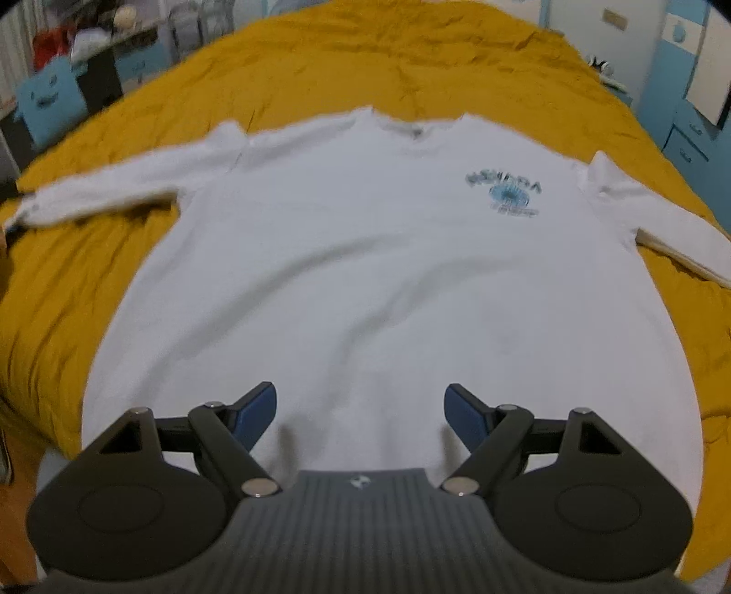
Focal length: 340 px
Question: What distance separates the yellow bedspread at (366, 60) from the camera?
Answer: About 75.9 centimetres.

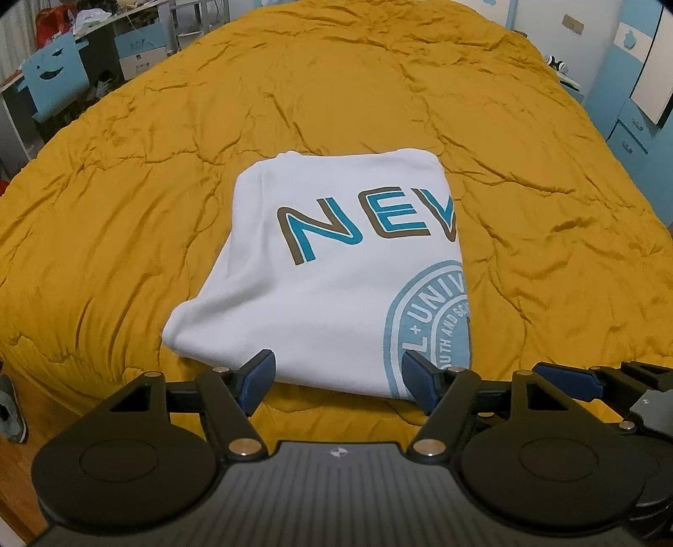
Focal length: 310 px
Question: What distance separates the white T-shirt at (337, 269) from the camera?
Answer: About 27.1 centimetres.

